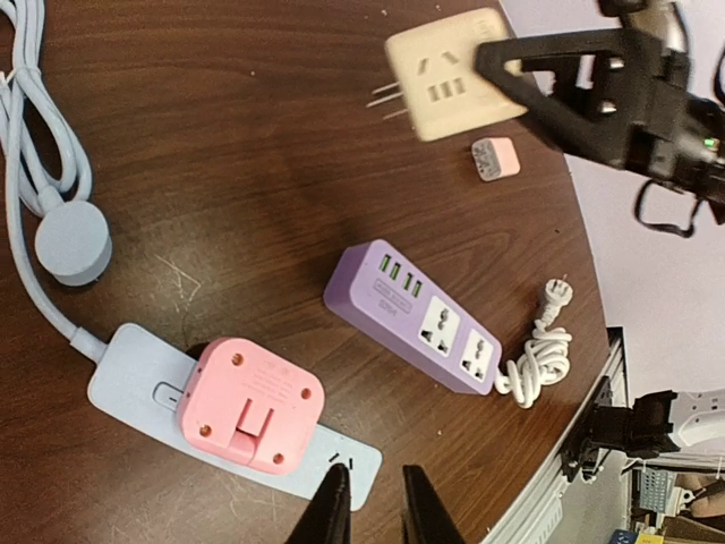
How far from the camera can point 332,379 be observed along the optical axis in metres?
0.24

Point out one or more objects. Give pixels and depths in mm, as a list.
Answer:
- pink square plug (249, 402): 164 mm
- light-blue power strip (130, 360): 147 mm

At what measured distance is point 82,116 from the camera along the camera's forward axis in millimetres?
158

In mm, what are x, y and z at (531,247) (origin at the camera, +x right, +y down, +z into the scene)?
(189, -42, 425)

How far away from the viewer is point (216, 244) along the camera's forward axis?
20.6cm

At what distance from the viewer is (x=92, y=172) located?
0.533ft

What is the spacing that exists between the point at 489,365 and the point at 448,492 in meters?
0.12

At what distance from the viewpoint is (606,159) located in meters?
0.14

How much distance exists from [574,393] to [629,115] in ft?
1.49

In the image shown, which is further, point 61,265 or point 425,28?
point 425,28

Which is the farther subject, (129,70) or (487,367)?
(487,367)

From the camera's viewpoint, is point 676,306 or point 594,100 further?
point 676,306

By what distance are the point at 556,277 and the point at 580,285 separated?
88mm

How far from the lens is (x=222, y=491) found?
0.19 meters

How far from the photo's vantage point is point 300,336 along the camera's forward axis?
23.3cm

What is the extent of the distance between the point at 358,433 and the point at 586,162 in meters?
0.55

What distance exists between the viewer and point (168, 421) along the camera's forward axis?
6.05 inches

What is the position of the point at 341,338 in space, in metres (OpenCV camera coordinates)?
(-0.020, 0.037, 0.251)
